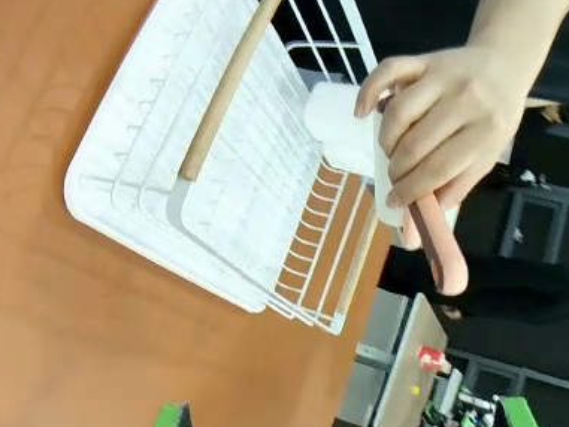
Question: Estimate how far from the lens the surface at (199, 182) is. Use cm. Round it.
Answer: 61 cm.

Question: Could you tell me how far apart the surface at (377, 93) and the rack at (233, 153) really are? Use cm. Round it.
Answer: 31 cm.

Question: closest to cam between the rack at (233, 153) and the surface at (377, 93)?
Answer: The surface at (377, 93).

